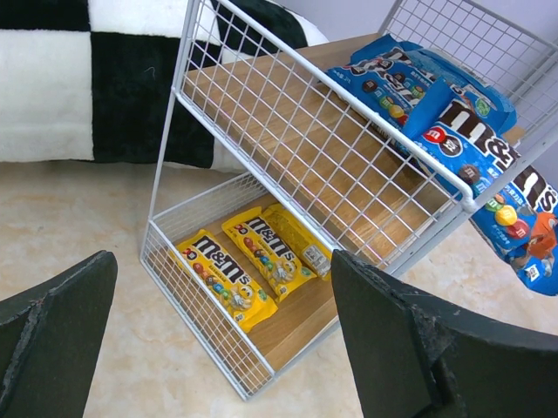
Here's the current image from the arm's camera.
> Lateral offset, tool tip to the yellow bag seen at (x=246, y=228)? Use a full sentence.
The arm's lateral step to align the jaws with the yellow bag seen at (x=246, y=228) is 1.2 in to the right.
> fingers to the blue bag seen at (x=516, y=221) how far
Use a full sentence.
The gap between the jaw tips and the blue bag seen at (x=516, y=221) is about 6.9 in.
> How far should I advance the hand so its fingertips are level with the yellow bag seen at (x=246, y=228)? Use a full sentence.
For the fingertips to be even with the yellow bag seen at (x=246, y=228), the arm must advance 8.5 in.
